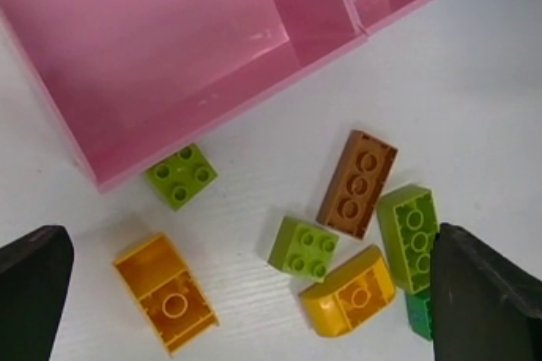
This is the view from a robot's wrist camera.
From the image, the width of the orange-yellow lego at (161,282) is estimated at 3 cm.
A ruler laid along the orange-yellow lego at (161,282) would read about 6 cm.
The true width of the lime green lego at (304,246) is 4 cm.
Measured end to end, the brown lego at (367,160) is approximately 6 cm.
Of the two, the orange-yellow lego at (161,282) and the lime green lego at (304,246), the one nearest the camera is the orange-yellow lego.
